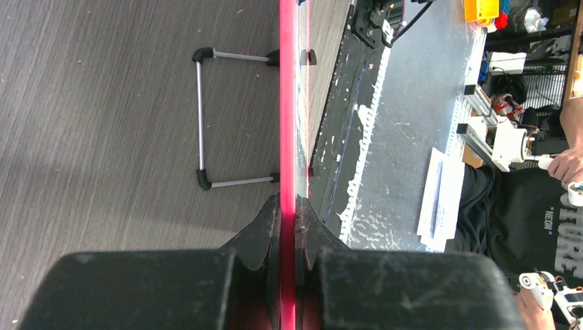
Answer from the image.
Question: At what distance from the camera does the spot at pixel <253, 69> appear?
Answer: 0.375 metres.

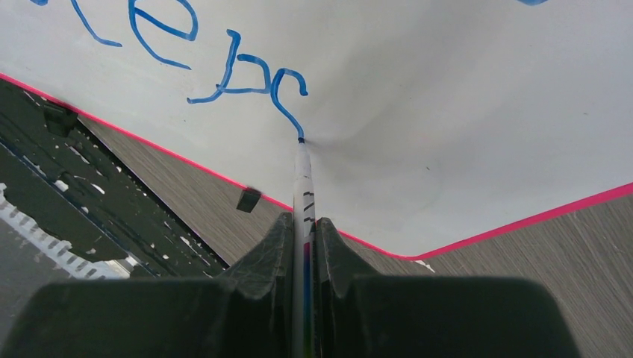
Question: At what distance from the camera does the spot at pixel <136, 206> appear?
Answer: 0.303 metres.

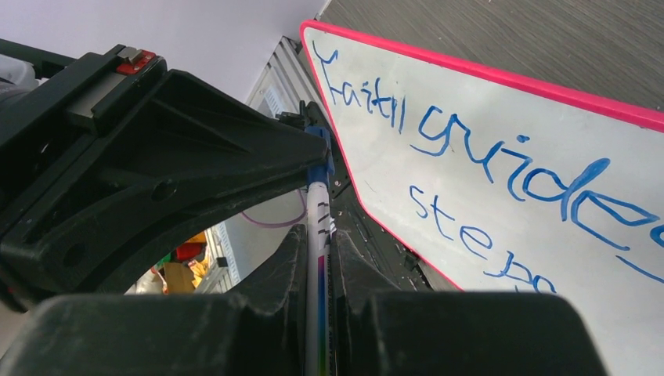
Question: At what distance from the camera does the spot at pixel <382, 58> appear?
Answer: 0.249 metres.

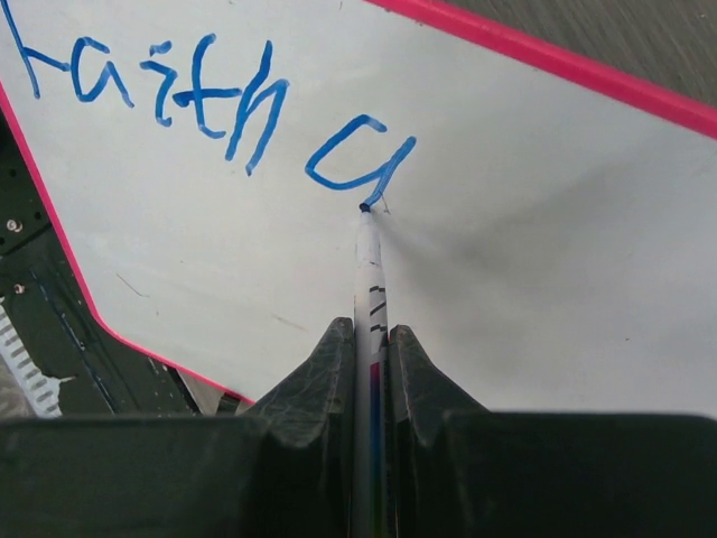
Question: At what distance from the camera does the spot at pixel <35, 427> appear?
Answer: 0.034 metres.

